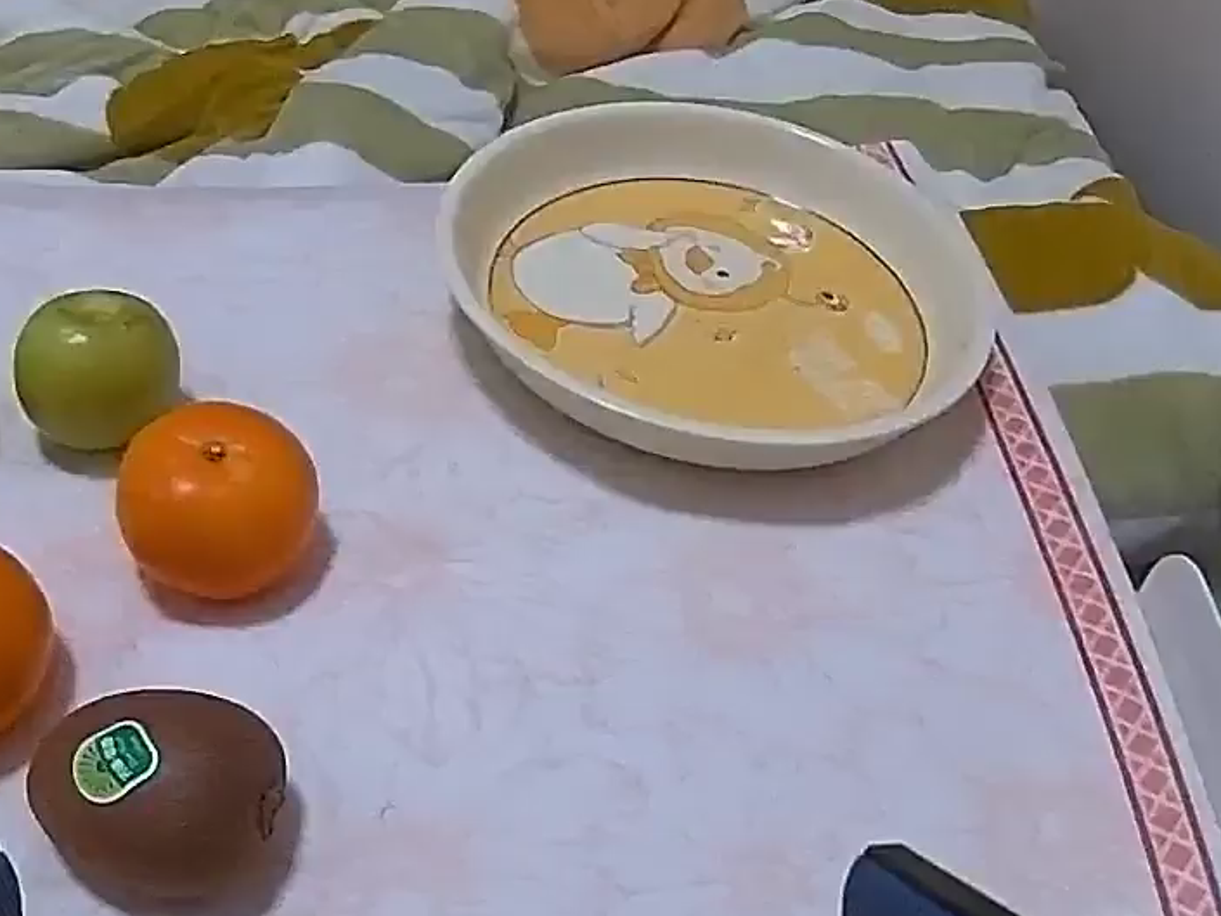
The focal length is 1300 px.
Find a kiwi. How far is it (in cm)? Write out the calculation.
Pixel: (158, 793)
Endpoints: (28, 798), (284, 798)
Apparent span = 284 − 28 = 256 px
Physical span ≈ 6.1 cm
Depth = focal length × physical span / apparent span = 1300 × 6.1 / 256 = 31.0 cm
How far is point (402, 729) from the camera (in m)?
0.341
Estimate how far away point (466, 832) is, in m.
0.320
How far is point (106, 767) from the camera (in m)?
0.288
